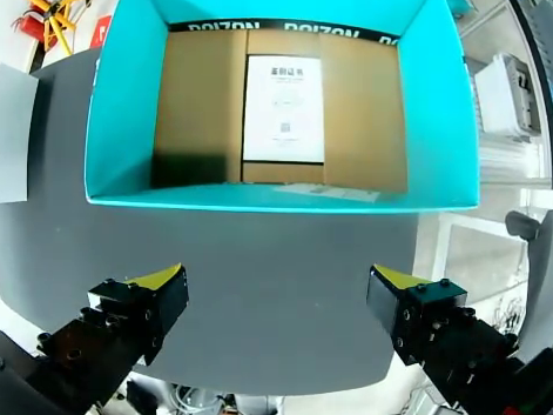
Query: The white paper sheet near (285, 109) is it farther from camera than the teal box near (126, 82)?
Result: yes
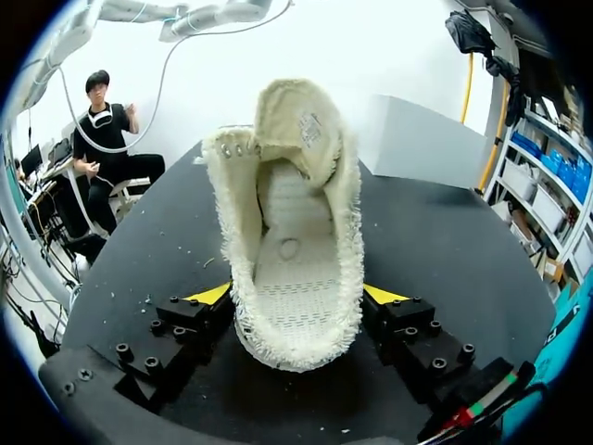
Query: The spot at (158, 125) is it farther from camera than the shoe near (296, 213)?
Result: yes
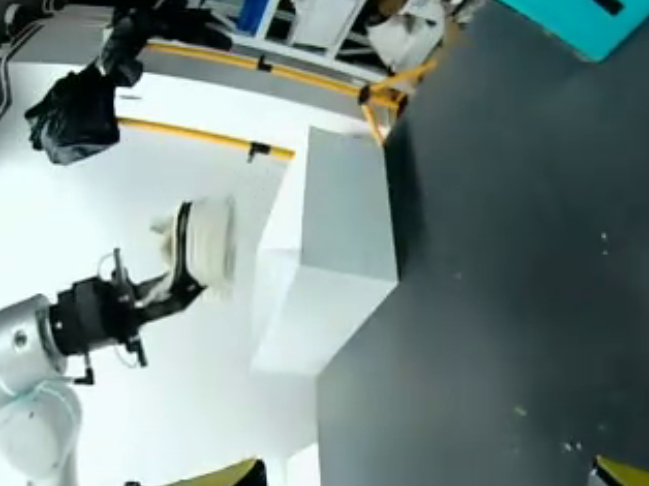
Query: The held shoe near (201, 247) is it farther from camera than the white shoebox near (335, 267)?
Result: no
